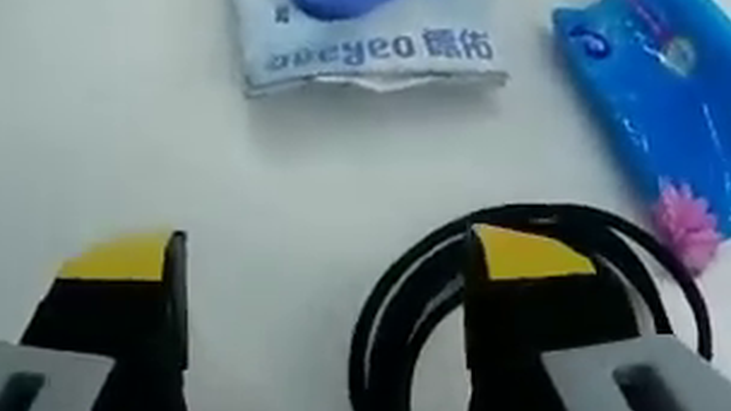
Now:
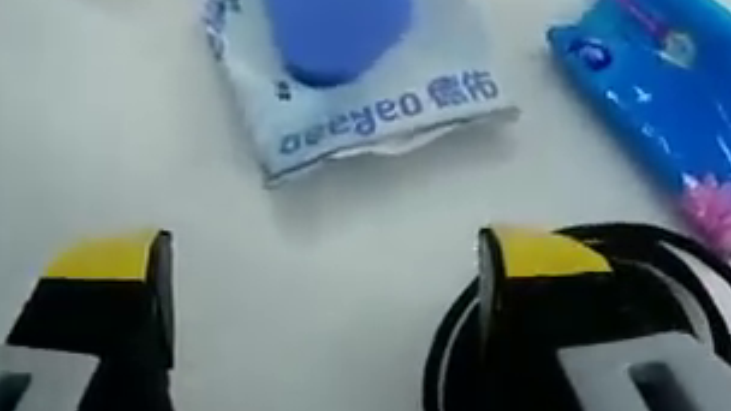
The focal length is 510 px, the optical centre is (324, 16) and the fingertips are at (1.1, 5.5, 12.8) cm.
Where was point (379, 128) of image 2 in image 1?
[367, 63]
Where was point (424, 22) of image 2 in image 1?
out of view
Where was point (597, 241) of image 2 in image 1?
[553, 221]
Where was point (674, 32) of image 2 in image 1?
[678, 38]
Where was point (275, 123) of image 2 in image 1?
[267, 42]
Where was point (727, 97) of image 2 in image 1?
[719, 113]
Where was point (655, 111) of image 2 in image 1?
[643, 111]
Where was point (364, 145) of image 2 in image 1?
[349, 74]
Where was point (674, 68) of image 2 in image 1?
[672, 74]
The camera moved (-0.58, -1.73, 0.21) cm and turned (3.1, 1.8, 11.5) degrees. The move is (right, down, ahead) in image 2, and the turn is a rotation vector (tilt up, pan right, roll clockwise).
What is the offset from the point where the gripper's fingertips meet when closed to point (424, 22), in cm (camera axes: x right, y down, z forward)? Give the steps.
In image 1: out of view, so can't triangulate
Depth ≈ 23.2 cm
Right of the camera = (x - centre x) × depth / focal length = (424 - 324) × 23.2 / 510 = 4.5 cm
Down from the camera = (y - centre y) × depth / focal length = (22 - 16) × 23.2 / 510 = 0.3 cm
Offset = (right, down, depth) - fingertips = (4.5, 0.3, 23.2) - (1.1, 5.5, 12.8) = (3.4, -5.2, 10.4) cm
Would closing now pinch that exact spot? no
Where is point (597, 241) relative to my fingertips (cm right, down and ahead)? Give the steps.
In image 1: (553, 221)
Lens distortion: too large to triangulate
Depth ≈ 14.3 cm
Right of the camera ≈ 9.3 cm
Down from the camera ≈ 7.7 cm
Offset = (right, down, depth) - fingertips = (9.3, 7.7, 14.3) - (1.1, 5.5, 12.8) = (8.2, 2.2, 1.5) cm
Would closing now pinch that exact spot? no
